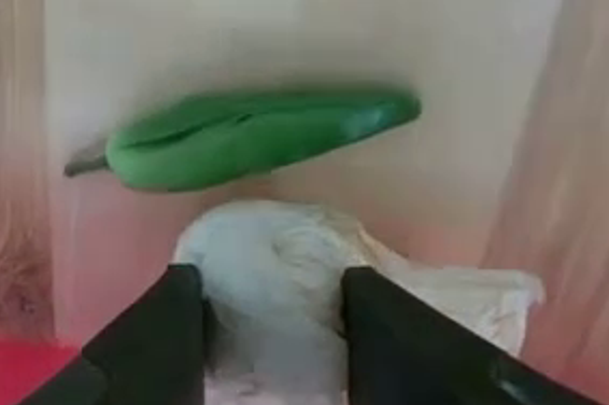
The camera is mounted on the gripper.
how big is the small green chilli lengthwise
Roughly is fine. Tell me briefly.
Answer: Around 0.06 m long.
In the actual world, the white garlic at pixel (321, 315) is how far from the small green chilli at pixel (246, 134)? Roughly is fine. Tell me briefly.
Answer: Best guess: 0.03 m.
What distance is the small green chilli from the camera at? Roughly is fine. Tell me briefly.
Answer: The camera is 0.12 m from the small green chilli.
